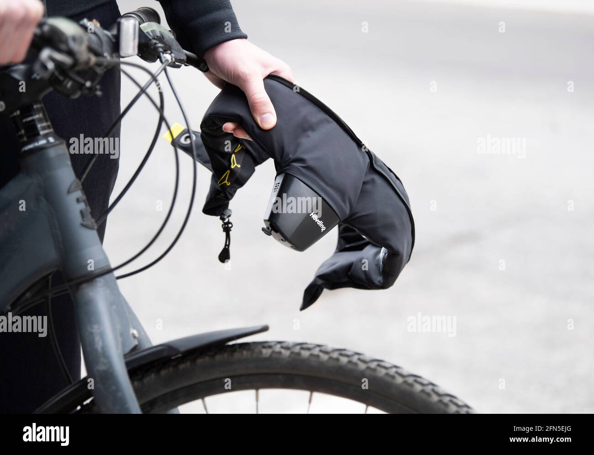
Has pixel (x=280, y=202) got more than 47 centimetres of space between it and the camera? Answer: yep
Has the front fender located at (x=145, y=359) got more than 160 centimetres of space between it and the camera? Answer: nope
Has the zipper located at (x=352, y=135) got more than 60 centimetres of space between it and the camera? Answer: yep
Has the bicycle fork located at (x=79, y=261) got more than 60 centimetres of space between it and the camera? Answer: yep
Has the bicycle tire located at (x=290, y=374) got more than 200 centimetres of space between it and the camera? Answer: nope
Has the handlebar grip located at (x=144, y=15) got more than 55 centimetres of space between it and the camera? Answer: yep
